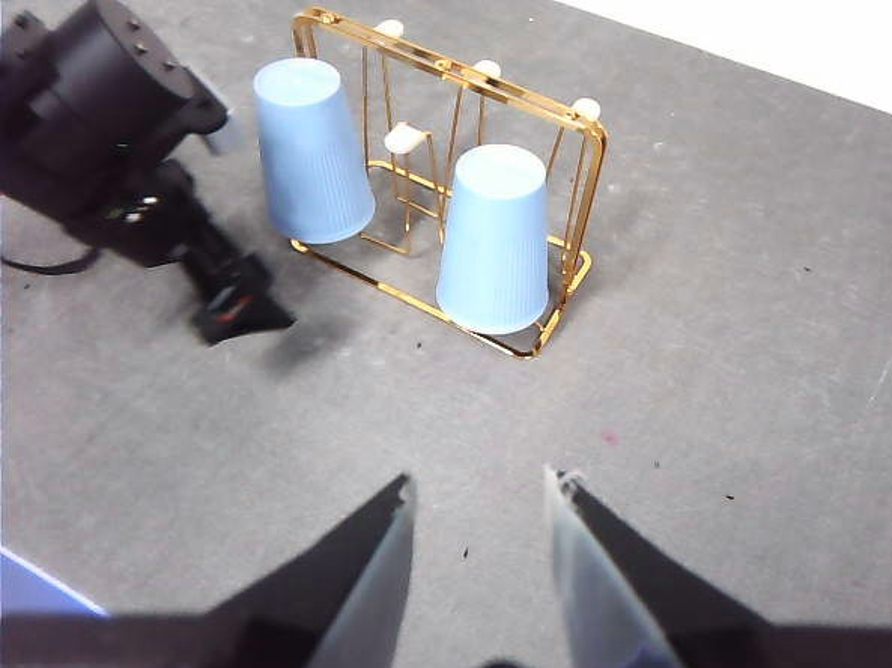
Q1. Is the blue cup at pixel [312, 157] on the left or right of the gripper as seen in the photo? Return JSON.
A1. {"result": "left"}

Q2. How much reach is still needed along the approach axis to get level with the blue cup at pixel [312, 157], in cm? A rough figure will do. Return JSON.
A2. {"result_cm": 34}

